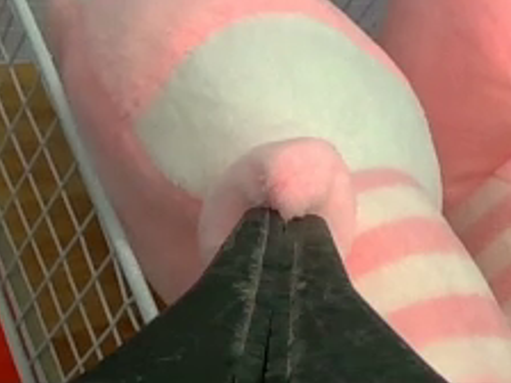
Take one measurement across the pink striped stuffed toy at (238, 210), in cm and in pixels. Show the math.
Physical size ~ 6.8 cm
Endpoints: (138, 254), (425, 129)
Size in pixels = sqrt((425 - 138)**2 + (254 - 129)**2) = 313 px
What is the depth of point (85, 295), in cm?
22.6
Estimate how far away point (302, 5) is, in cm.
19.0
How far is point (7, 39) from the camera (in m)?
0.284
